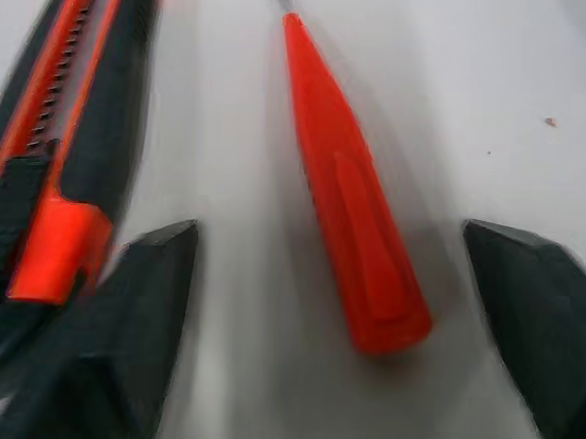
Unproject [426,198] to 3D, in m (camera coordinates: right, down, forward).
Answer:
(0.033, -0.005, 0.104)

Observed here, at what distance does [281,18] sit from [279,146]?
0.047m

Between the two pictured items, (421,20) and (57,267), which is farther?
(421,20)

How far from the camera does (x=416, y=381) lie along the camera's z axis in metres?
0.086

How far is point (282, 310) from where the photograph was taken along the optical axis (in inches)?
3.72

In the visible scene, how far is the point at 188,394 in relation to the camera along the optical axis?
88mm

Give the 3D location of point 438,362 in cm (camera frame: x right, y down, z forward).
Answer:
(3.0, 3.0, 8.7)

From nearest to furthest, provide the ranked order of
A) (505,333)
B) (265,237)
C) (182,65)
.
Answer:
(505,333) < (265,237) < (182,65)

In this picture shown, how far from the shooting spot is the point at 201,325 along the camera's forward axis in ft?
0.310

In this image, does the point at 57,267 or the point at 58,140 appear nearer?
the point at 57,267

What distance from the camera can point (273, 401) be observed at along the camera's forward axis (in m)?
0.087

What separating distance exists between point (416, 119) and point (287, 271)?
2.18 inches

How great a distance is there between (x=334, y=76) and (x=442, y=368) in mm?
82

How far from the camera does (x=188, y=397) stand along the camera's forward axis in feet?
0.289

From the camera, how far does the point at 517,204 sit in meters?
0.103

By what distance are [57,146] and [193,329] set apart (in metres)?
0.054

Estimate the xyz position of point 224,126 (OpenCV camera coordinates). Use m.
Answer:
(-0.019, -0.026, 0.117)

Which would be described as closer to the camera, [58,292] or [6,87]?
[58,292]

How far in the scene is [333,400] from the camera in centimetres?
8.6

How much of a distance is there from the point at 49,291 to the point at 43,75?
0.067m

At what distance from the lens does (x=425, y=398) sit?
0.084 m

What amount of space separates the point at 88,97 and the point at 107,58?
0.014 metres

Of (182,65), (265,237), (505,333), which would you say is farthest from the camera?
(182,65)
